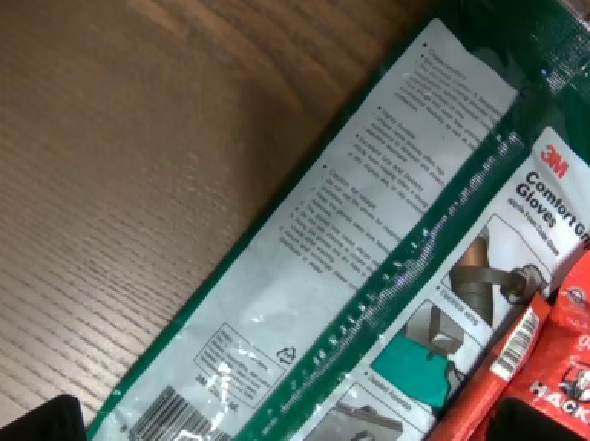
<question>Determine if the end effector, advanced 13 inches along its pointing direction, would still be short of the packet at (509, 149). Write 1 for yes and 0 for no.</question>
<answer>0</answer>
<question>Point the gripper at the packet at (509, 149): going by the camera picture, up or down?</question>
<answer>Up</answer>
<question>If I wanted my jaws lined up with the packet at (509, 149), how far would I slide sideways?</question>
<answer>3.9 inches right</answer>
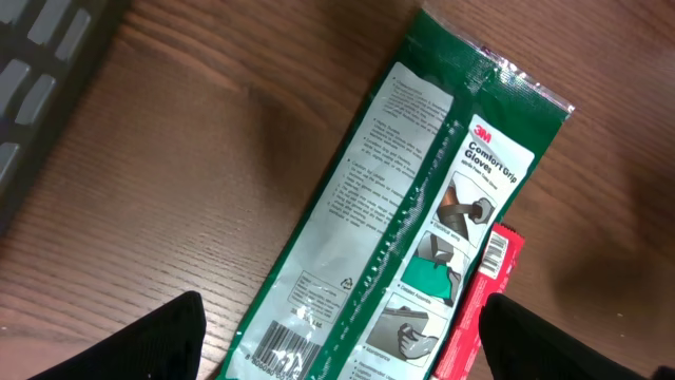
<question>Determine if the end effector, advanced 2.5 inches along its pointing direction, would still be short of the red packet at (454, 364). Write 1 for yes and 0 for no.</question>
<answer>1</answer>
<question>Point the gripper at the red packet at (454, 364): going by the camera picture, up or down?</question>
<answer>Down</answer>
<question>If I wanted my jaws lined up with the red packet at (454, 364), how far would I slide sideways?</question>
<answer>3.3 inches right</answer>
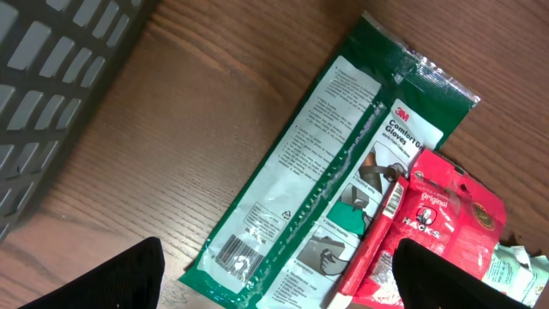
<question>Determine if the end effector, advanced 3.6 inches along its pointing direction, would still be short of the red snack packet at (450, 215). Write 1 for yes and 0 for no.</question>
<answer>1</answer>
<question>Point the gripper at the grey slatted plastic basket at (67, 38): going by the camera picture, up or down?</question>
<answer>Up</answer>
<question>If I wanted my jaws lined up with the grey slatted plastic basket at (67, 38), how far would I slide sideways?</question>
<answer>4.7 inches left</answer>
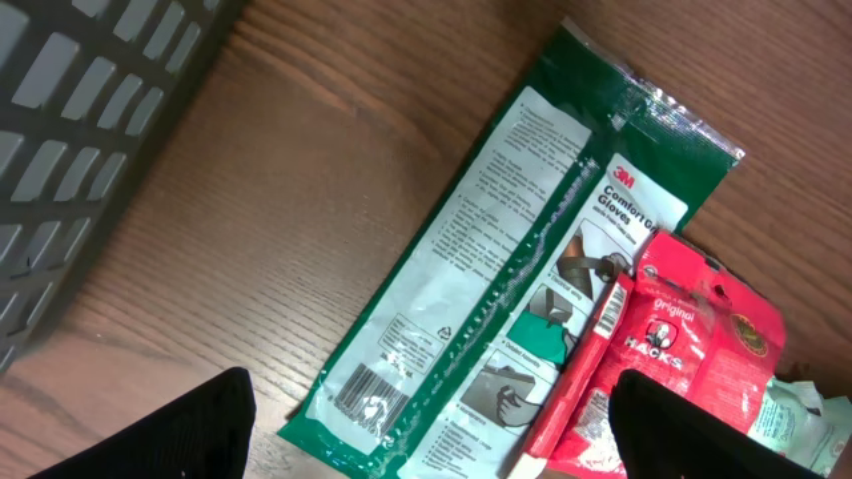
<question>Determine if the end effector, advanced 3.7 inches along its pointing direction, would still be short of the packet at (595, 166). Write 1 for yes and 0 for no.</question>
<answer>1</answer>
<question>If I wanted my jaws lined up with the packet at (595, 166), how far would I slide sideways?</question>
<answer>4.0 inches right</answer>
